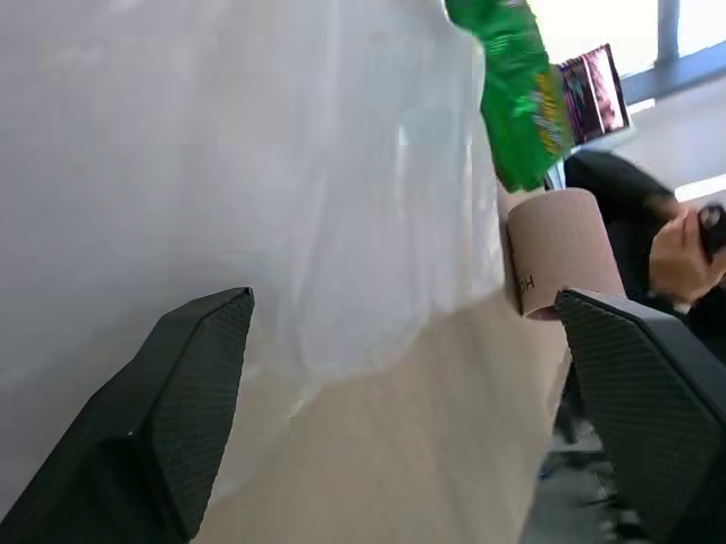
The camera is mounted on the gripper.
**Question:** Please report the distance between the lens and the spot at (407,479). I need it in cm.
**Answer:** approximately 15.6 centimeters

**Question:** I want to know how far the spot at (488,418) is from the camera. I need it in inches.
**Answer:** approximately 9.2 inches

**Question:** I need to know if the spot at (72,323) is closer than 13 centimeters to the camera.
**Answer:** yes

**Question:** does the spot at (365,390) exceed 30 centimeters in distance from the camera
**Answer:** no

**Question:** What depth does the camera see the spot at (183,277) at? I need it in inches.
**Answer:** approximately 3.6 inches

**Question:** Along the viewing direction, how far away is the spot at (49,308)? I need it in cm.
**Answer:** approximately 6.9 centimeters

